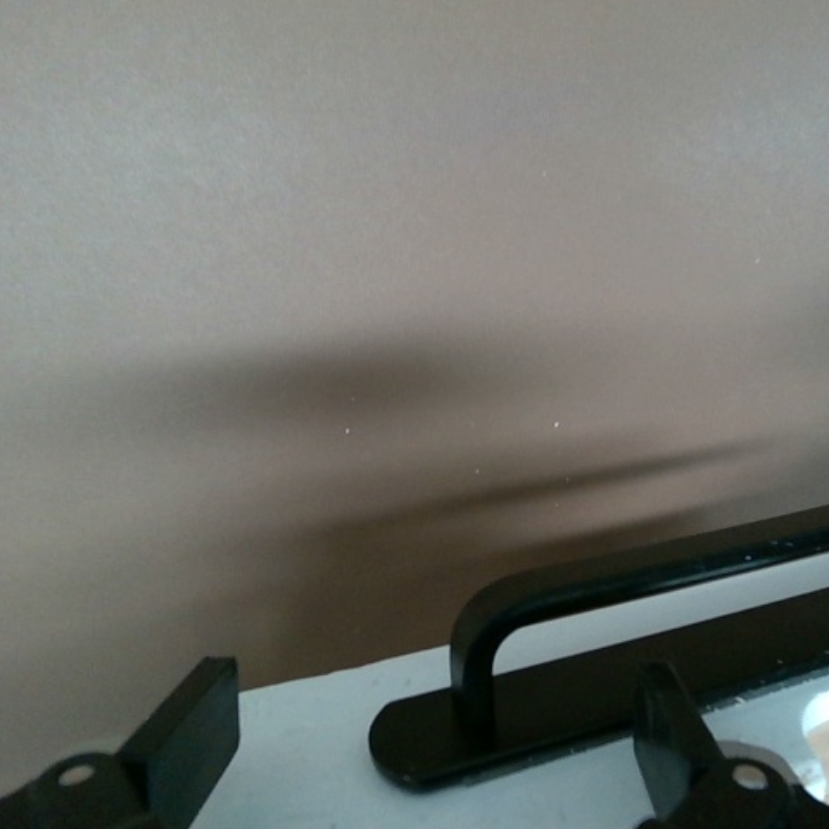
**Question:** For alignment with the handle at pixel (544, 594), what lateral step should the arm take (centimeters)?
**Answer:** 2.7 right

